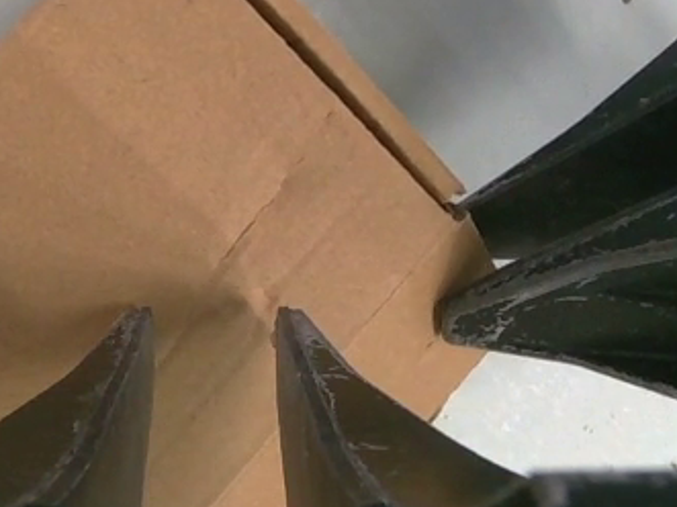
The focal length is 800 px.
Input: how far away is pixel (610, 242) from the camera in this shot
Report lengths in cm. Return JSON.
Output: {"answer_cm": 15}
Input: Identify the one closer to the camera: pixel (238, 80) or pixel (344, 373). Return JSON.
Output: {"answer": "pixel (344, 373)"}
Input: What distance separates pixel (178, 31) from the camera? Report lengths in cm. Return JSON.
Output: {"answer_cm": 13}
Input: From where this photo was taken, how far away is pixel (158, 48)? Report lengths in cm. Return JSON.
Output: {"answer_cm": 13}
Input: Can you tell how far pixel (183, 295) is from the camera? Report lengths in cm. Return JSON.
Output: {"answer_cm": 14}
Input: Where along the depth axis is pixel (66, 62), counting from the camera? Report lengths in cm. Return JSON.
Output: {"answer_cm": 13}
